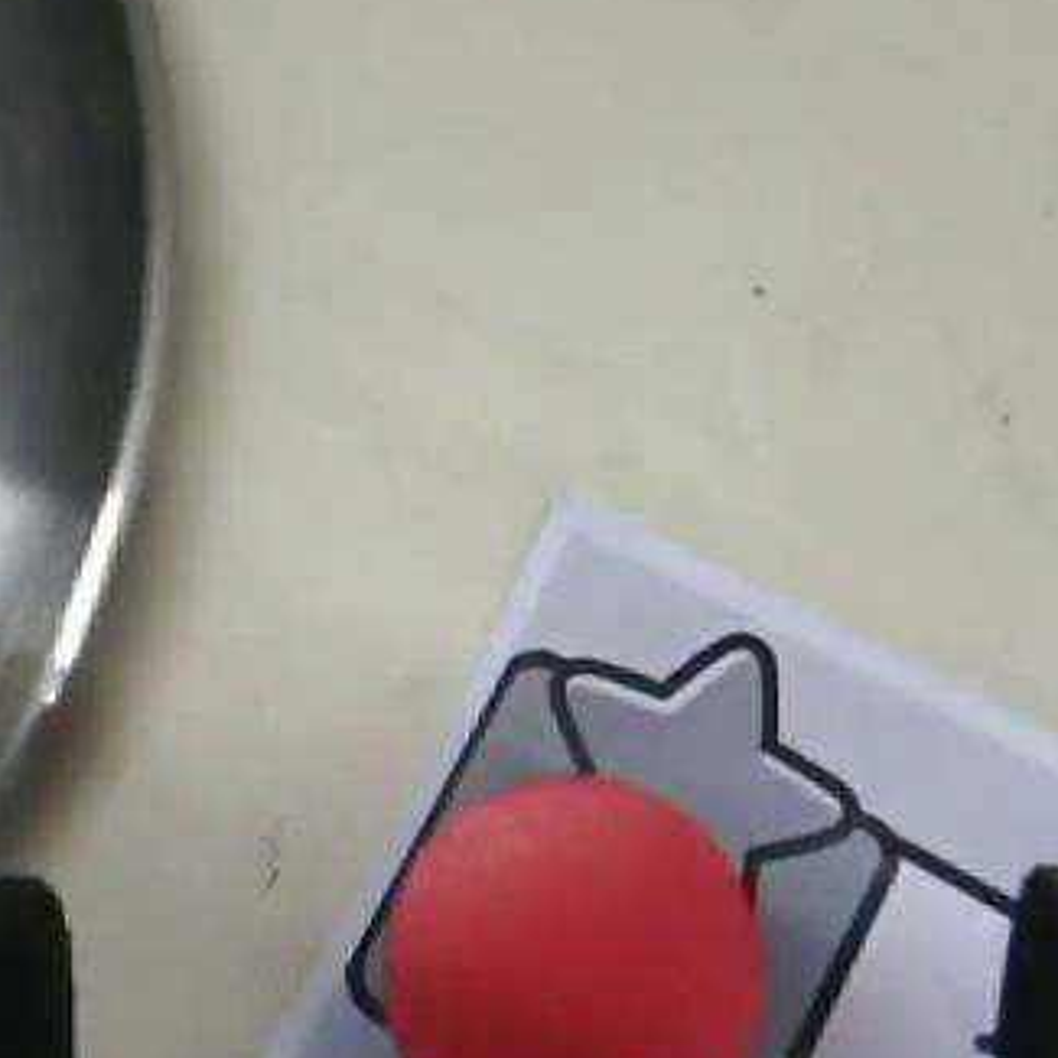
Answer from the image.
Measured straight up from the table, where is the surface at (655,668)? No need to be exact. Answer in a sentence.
It's 0 centimetres up.
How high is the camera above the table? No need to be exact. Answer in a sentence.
The camera is at 20 centimetres.
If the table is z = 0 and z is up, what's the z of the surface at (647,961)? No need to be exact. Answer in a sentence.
It's 5 centimetres up.
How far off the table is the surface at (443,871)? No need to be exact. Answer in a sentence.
Its height is 5 centimetres.
